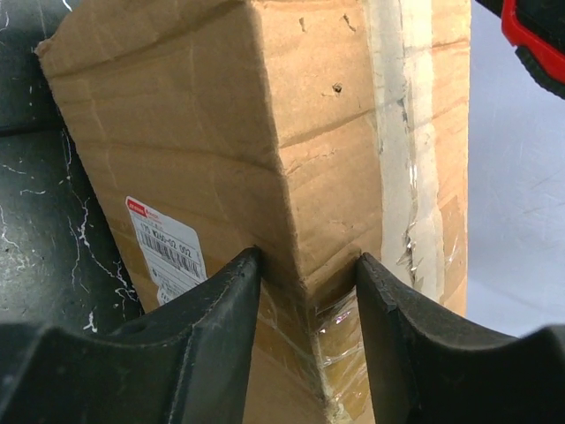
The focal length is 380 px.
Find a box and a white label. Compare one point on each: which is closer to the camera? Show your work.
Box: at (266, 115), depth ≈ 10.4 cm
White label: at (167, 238), depth ≈ 18.6 cm
Compare the depths: 10.4 < 18.6
Closer to the camera: box
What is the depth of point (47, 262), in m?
0.247
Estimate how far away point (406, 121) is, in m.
0.145
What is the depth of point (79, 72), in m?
0.181
